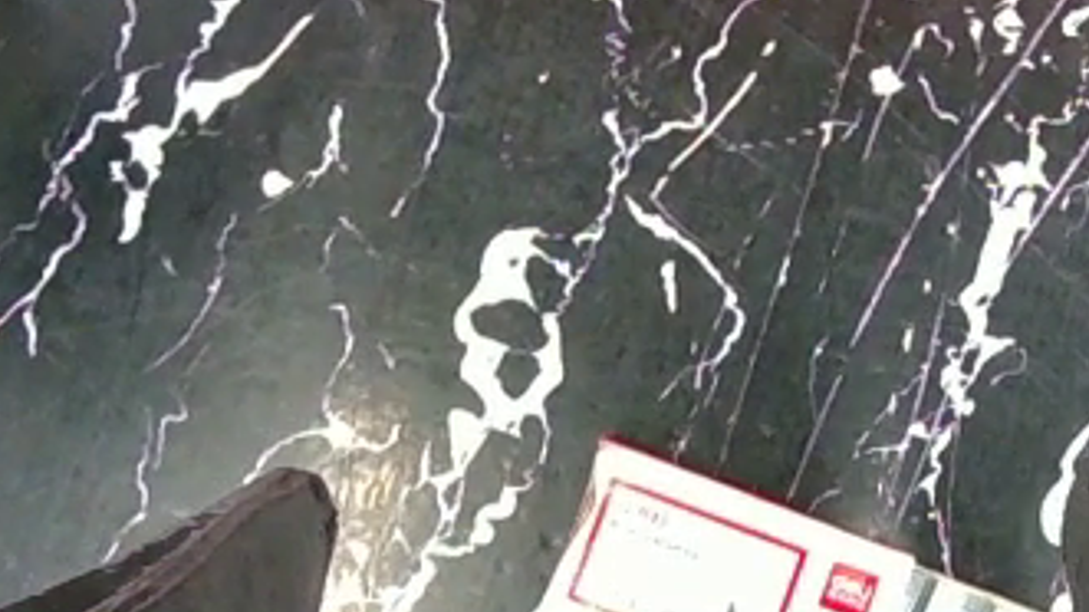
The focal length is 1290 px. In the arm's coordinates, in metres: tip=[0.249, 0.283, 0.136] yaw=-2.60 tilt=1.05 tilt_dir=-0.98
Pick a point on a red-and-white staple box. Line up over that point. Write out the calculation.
Red-and-white staple box: pixel (709, 567)
Spot straight below the gripper: (753, 543)
Error right in the picture ≈ -0.010 m
Error up in the picture ≈ -0.005 m
Picture right, in the arm's axes = (cos(yaw), sin(yaw)) = (cos(-2.60), sin(-2.60)) = (-0.857, -0.516)
Picture up, in the arm's axes = (-sin(yaw), cos(yaw)) = (0.516, -0.857)
Move = error right · picture right + error up · picture up = -0.010 · (-0.857, -0.516) + (-0.005) · (0.516, -0.857) = (0.006, 0.009) m
New position = tip + move = (0.249, 0.283) + (0.006, 0.009) = (0.255, 0.292) m
Distance to move = √(0.006² + 0.009²) = 0.011 m
Lined up before moving (within 0.02 m)? 0.011 < 0.02, so yes
